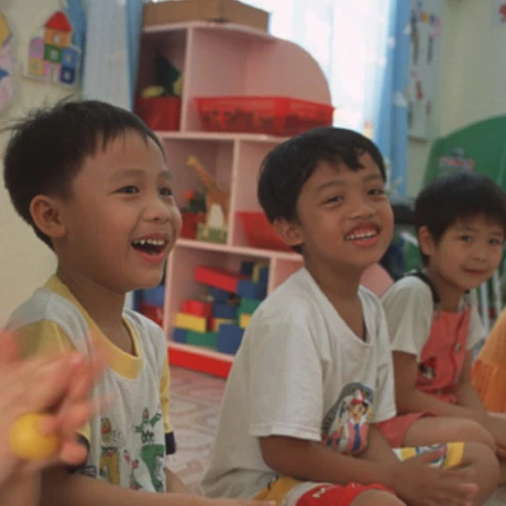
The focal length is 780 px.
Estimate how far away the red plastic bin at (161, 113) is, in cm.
273.2
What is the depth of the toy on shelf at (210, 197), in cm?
266.0
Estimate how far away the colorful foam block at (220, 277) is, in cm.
268.3
